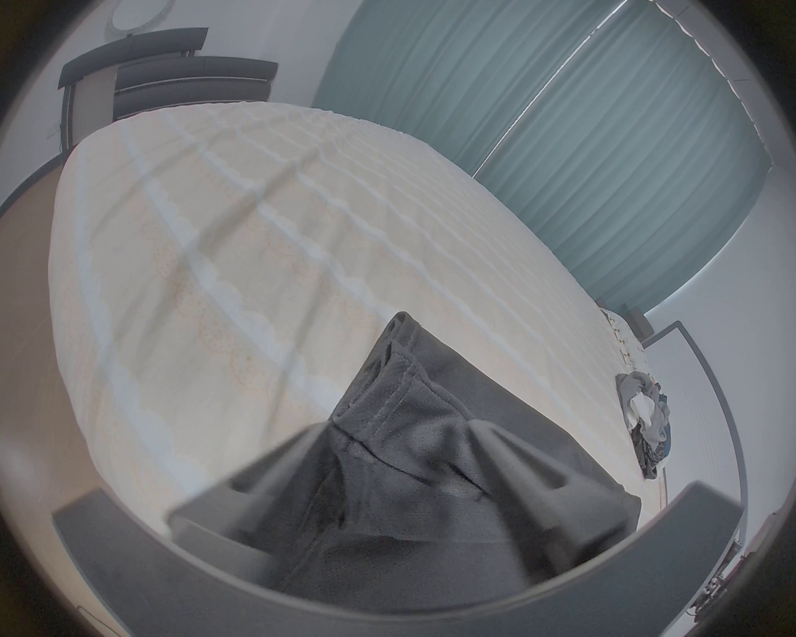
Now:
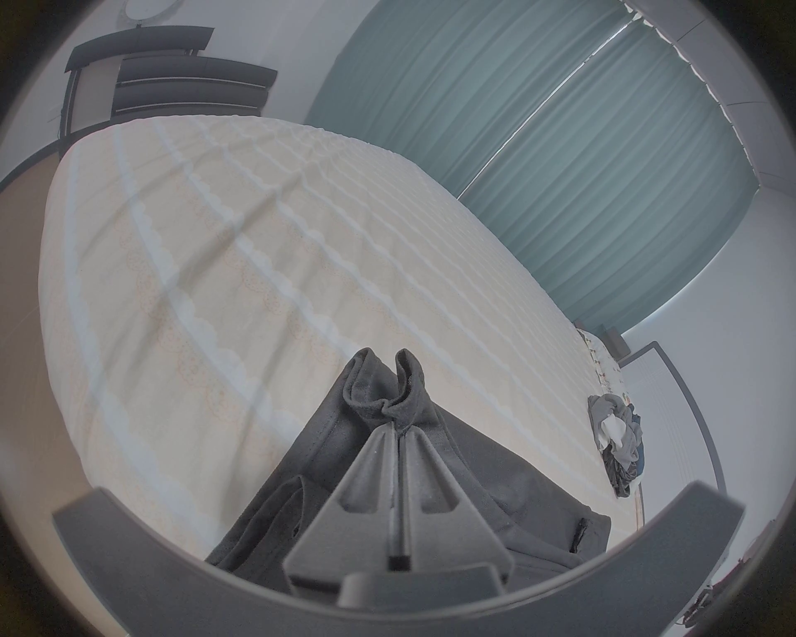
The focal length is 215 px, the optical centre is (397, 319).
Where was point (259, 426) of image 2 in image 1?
[293, 394]
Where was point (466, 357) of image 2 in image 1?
[501, 325]
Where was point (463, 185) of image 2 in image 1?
[476, 164]
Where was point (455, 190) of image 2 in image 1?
[469, 168]
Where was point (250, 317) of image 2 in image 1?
[278, 279]
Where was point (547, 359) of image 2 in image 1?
[576, 334]
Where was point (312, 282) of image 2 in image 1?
[341, 246]
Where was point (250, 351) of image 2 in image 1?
[279, 313]
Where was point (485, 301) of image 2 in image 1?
[512, 273]
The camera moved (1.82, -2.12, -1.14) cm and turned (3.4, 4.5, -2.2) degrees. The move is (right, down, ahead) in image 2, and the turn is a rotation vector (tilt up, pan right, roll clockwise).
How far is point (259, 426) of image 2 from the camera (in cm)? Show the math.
In image 1: (293, 394)
Lens distortion: too large to triangulate
Estimated depth ≈ 10.5 cm
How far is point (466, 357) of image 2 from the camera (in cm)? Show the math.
In image 1: (501, 325)
Lens distortion: small
With the camera's turn undone = (501, 325) rotated by (-3.4, -4.5, 2.2) degrees = (481, 341)
Shift in y = 341 - 357 = -16 px
Pixels from centre = 341 - 319 = 22 px
Depth = (focal length · move down - pixels from centre · move ahead) / shift = (215 · (-2.12) - 22 · (-1.14)) / (-16) = (-455.8 - (-25.08)) / (-16) = -430.72 / (-16) = 26.9 cm
